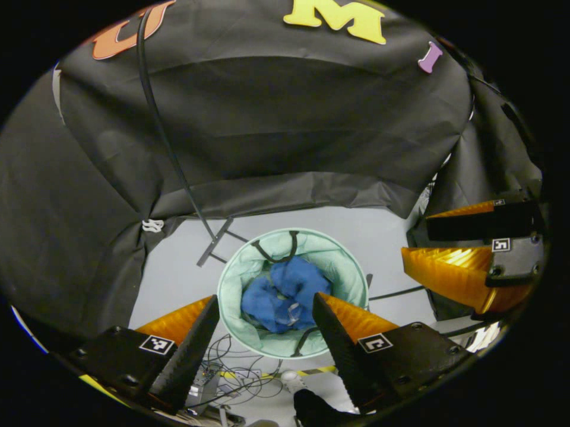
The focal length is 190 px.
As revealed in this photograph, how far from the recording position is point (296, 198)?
93.3cm

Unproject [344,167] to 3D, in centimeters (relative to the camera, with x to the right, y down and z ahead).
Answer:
(25.7, -22.2, 76.3)

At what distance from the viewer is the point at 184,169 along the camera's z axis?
25.69 inches

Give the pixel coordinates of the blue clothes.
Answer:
[282, 294]

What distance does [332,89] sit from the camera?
1.509 ft

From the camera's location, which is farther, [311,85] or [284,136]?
[284,136]

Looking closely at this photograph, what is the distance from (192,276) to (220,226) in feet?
1.116

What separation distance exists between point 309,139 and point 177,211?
0.727m

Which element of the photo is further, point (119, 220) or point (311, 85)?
point (119, 220)

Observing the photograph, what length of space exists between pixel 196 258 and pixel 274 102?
82.8 centimetres

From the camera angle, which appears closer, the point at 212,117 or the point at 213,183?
the point at 212,117

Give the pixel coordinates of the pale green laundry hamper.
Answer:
(233, 279)

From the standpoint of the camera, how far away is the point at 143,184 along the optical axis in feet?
2.123

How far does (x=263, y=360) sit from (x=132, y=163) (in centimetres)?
104.8

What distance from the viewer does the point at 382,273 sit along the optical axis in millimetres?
910

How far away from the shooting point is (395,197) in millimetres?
941

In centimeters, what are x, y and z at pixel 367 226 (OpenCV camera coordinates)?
(49.6, 8.8, 106.6)

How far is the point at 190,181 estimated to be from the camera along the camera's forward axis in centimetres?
70.9

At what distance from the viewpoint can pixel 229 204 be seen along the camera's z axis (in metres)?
0.869

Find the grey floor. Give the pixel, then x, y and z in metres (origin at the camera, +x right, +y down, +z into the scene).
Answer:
(173, 279), at (-0.525, 0.356, 0.742)
